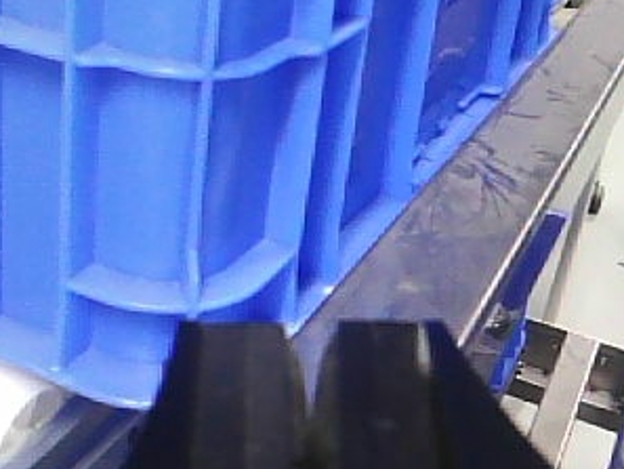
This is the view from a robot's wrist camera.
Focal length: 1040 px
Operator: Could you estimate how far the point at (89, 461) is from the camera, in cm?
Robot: 25.7
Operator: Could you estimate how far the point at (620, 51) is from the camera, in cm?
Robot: 50.0
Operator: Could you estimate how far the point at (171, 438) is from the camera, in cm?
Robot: 9.1
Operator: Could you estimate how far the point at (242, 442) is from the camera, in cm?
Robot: 9.1
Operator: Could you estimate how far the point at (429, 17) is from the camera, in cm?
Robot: 32.0
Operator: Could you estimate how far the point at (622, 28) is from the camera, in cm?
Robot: 53.9
